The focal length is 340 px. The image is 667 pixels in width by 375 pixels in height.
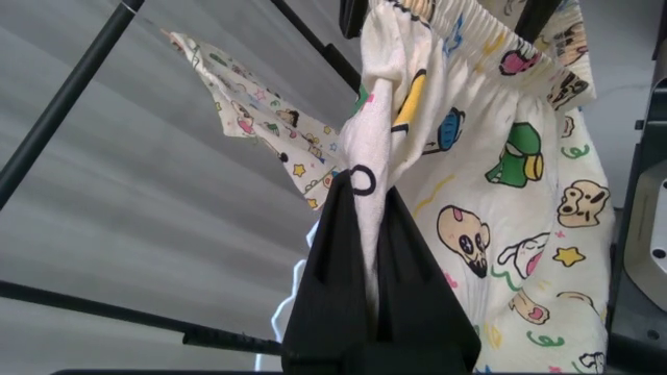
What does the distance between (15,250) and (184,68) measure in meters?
0.744

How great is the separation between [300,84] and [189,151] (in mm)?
581

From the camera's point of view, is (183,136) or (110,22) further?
(183,136)

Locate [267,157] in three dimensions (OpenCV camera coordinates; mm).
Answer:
(-288, -136, 1467)

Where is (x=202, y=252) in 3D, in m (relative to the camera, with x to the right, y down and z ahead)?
(-0.513, 0.248, 1.314)

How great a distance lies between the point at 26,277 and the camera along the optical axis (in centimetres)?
94.0

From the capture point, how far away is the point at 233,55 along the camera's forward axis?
50.29 inches

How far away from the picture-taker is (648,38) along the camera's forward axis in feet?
3.585

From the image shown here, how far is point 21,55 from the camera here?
889mm

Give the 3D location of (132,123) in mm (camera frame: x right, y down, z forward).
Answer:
(-658, -216, 1092)

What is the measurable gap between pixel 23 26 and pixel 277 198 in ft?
3.251

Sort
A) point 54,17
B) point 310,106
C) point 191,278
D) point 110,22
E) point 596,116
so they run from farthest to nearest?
1. point 310,106
2. point 191,278
3. point 596,116
4. point 54,17
5. point 110,22

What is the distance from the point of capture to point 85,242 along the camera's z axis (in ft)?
3.418

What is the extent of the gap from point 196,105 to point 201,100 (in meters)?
0.028

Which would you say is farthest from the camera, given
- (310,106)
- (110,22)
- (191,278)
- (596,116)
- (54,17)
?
(310,106)

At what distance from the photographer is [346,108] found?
5.736ft

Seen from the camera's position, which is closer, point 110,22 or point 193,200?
point 110,22

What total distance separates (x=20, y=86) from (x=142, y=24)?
0.382 meters

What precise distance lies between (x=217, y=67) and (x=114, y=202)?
69.6cm

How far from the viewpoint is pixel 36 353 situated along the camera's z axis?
38.50 inches

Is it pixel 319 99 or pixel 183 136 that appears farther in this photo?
pixel 319 99

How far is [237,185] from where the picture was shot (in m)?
1.387

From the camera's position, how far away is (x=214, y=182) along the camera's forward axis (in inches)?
51.90
